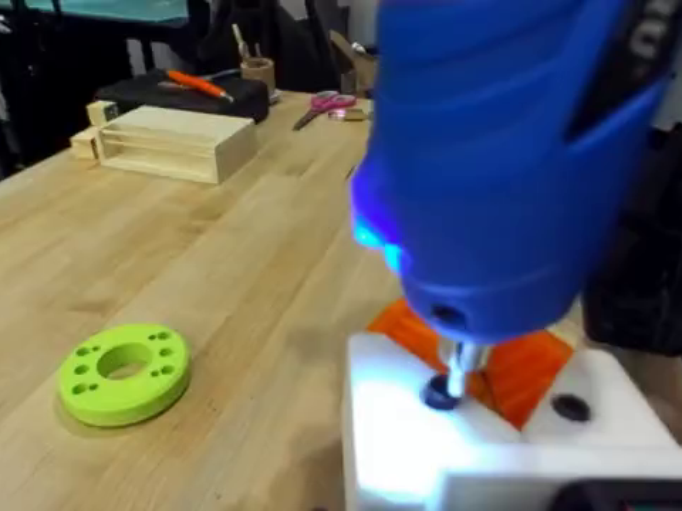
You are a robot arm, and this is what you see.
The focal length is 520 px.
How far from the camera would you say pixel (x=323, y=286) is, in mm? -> 480 millimetres
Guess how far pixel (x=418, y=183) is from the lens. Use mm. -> 100 millimetres
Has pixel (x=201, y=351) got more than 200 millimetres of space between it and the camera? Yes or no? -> Yes
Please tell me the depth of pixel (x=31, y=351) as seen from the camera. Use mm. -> 398 millimetres
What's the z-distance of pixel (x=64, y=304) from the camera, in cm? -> 44.8 centimetres
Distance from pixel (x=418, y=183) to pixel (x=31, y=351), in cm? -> 40.3 centimetres
